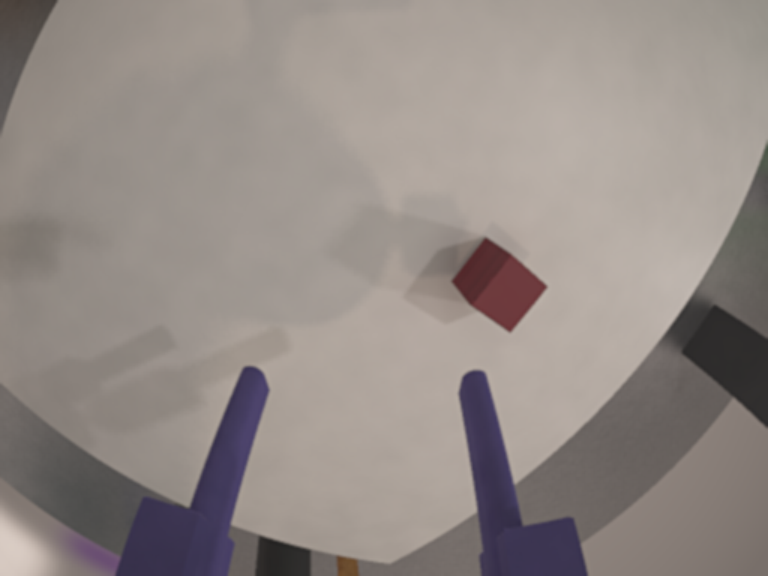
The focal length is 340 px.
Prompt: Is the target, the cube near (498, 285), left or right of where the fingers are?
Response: right

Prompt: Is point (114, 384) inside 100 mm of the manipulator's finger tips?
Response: no

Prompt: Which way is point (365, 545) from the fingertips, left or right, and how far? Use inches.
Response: 0.6 in left, roughly.

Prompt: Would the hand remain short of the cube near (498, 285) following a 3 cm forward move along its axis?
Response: yes

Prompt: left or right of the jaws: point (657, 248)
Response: Looks like right.

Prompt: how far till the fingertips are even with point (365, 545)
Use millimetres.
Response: Around 25 mm to go.

